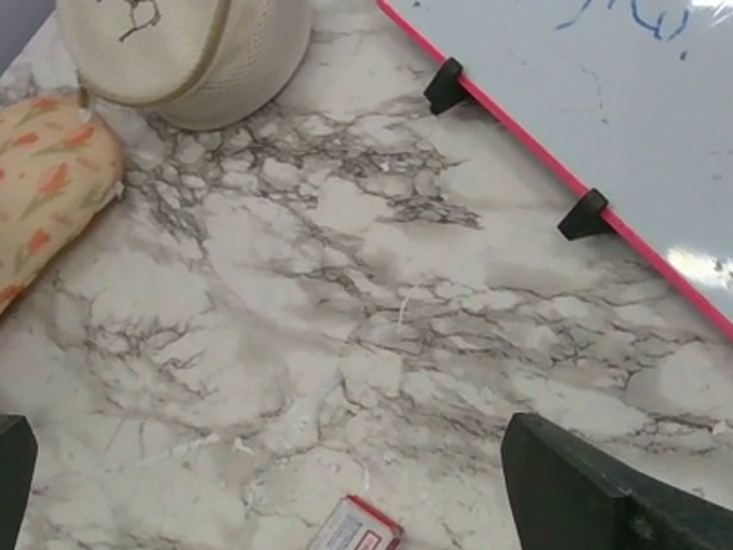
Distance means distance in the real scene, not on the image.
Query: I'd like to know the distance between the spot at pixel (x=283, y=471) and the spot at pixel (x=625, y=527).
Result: It comes to 0.396 metres.
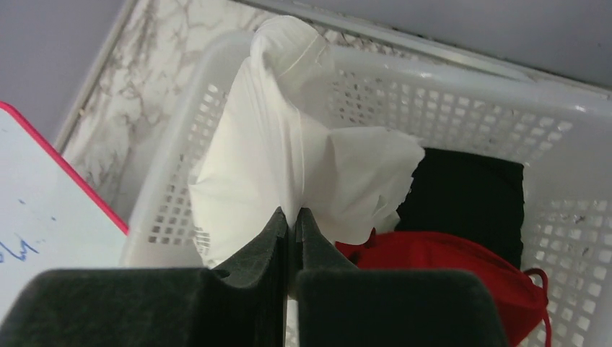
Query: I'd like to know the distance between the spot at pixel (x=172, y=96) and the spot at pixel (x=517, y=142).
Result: It comes to 0.408 metres.
